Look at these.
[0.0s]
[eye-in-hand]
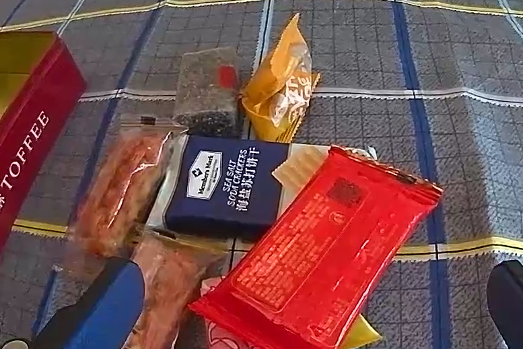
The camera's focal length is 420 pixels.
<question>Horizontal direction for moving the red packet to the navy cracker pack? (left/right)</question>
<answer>Left.</answer>
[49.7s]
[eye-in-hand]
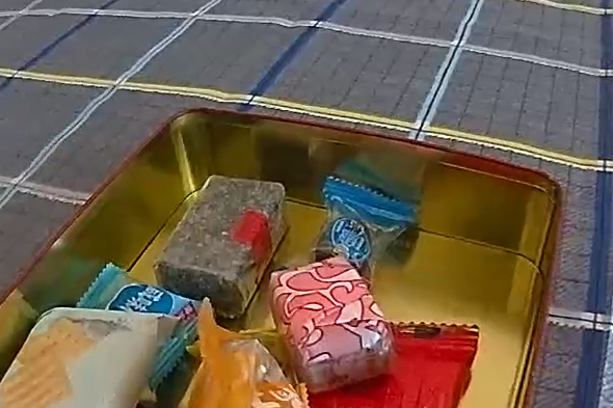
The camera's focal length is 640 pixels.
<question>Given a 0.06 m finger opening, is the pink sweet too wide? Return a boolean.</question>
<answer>False</answer>
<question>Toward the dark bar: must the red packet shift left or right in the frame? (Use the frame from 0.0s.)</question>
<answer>Left.</answer>
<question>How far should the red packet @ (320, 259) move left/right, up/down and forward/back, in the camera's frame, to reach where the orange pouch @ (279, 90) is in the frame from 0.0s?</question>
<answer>Left by 0.022 m, up by 0.078 m, forward by 0.067 m.</answer>
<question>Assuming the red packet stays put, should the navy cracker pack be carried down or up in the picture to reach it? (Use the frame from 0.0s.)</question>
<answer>Down.</answer>
